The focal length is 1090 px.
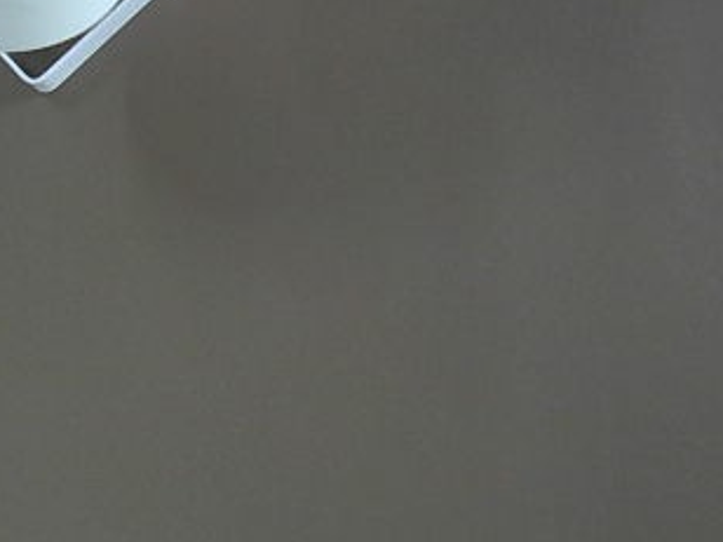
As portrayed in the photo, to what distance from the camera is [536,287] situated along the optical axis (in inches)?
14.48

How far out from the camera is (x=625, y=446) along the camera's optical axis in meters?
0.36

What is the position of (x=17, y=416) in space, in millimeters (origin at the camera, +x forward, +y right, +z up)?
(365, -117, -50)

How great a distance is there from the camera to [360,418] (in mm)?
365

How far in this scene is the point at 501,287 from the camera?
0.37 metres

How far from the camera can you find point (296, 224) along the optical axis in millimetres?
369

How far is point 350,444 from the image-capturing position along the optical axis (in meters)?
0.36

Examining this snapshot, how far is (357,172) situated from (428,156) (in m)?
0.02

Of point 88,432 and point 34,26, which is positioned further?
point 88,432

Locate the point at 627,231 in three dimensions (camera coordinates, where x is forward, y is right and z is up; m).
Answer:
(0.369, 0.088, 0.013)

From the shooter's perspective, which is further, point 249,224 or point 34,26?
point 249,224

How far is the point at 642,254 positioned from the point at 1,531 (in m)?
0.23

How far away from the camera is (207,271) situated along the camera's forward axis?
14.50 inches

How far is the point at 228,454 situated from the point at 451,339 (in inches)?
3.30

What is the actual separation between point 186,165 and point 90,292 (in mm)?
55

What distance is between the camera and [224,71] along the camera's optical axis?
0.37 meters

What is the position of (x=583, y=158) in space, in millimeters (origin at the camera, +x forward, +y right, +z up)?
(371, 74, 38)

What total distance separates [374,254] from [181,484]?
0.10 meters

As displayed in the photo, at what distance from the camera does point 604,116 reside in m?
0.37

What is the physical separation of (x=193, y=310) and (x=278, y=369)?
3.5cm
